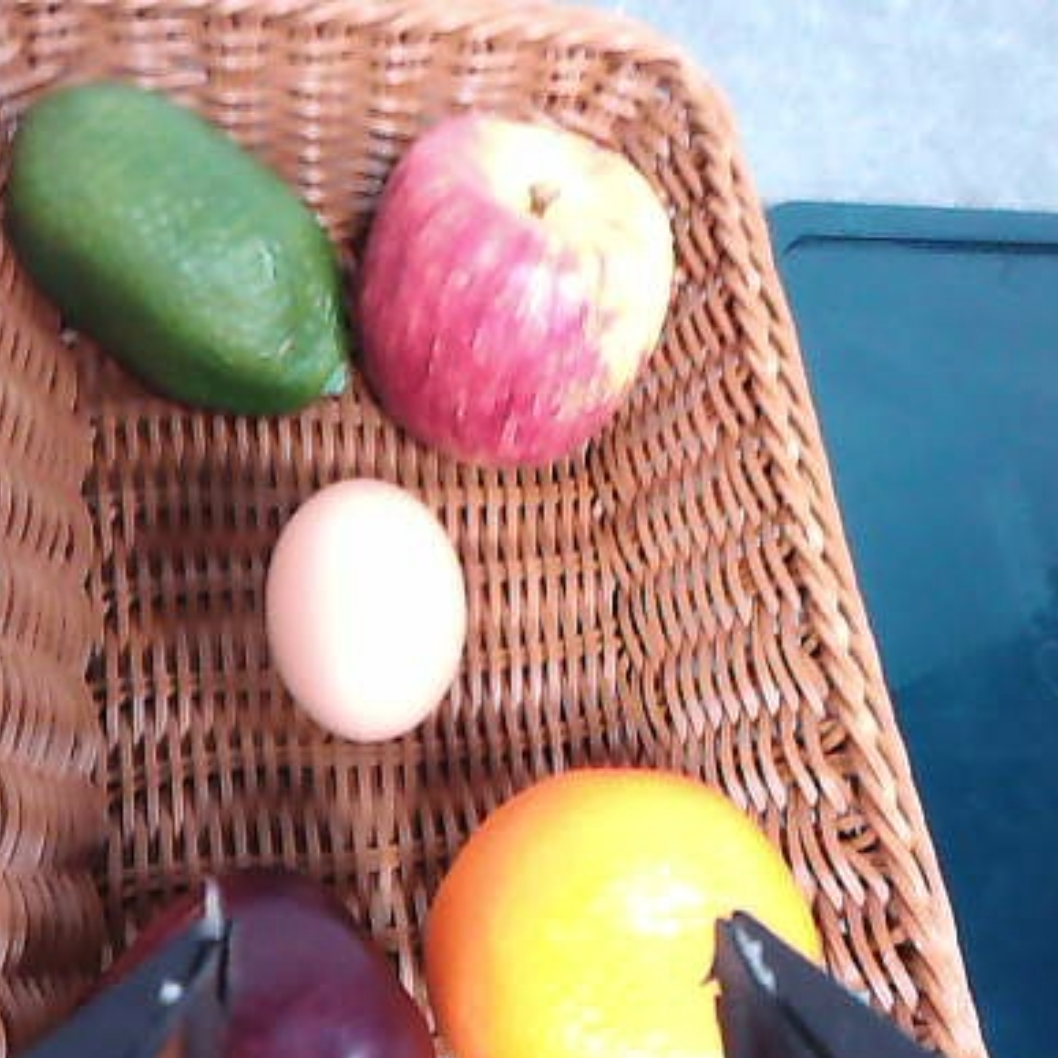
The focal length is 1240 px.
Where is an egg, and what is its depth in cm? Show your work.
Location: (362, 594)
Edges: (366, 479), (366, 742)
Span in the image = 742 - 479 = 263 px
Physical span ≈ 5.8 cm
Depth = focal length · physical span / span in the image = 1240 · 5.8 / 263 = 27.3 cm
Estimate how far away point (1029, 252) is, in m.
0.411
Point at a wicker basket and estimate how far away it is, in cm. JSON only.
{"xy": [97, 736], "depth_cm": 27.1}
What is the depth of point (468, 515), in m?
0.316
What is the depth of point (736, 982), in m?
0.113
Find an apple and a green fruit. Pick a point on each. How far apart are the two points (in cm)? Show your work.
Apple: pixel (520, 258), depth ≈ 25.8 cm
Green fruit: pixel (168, 244), depth ≈ 25.9 cm
Gap across the image ≈ 7.3 cm
Depth gap = 25.9 - 25.8 = 0.1 cm
Distance = √(gap across the image² + depth gap²) = √(7.3² + 0.1²) = 7.3 cm
